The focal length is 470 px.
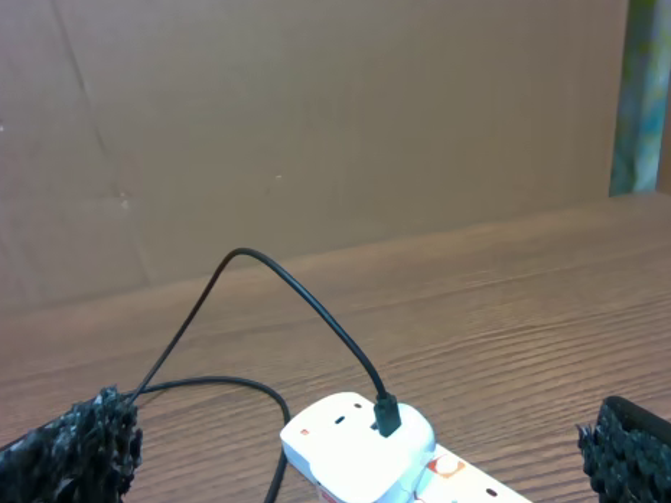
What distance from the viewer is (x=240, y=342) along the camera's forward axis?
47.9 centimetres

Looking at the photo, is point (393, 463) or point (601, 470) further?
point (393, 463)

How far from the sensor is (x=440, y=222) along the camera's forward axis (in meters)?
0.634

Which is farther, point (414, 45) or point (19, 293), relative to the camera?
point (19, 293)

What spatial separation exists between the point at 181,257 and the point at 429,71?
38.8 cm

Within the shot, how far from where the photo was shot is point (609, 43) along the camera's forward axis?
569 millimetres

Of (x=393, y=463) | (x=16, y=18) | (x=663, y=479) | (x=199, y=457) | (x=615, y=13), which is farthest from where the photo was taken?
(x=615, y=13)

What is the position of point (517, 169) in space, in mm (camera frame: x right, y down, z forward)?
(247, -112, 618)

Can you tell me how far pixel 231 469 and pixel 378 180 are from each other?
0.387 metres

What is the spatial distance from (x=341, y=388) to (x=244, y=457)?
9.0cm

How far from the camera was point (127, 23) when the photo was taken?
51.6cm

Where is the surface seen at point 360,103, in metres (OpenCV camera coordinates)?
(0.031, -0.181, 0.567)

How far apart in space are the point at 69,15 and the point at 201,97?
15.0cm

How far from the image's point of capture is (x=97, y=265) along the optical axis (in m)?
0.609

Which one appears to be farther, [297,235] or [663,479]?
[297,235]

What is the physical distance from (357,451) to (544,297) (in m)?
0.282

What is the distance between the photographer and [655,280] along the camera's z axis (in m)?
0.441

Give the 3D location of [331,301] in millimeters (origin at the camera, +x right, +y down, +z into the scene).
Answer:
(-3, 55, 517)

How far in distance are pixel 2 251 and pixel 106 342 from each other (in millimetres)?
190

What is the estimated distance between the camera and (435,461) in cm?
27.2

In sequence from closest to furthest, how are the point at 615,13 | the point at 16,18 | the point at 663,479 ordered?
the point at 663,479 < the point at 16,18 < the point at 615,13

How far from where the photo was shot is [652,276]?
1.465 feet

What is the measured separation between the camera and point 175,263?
61.7 cm
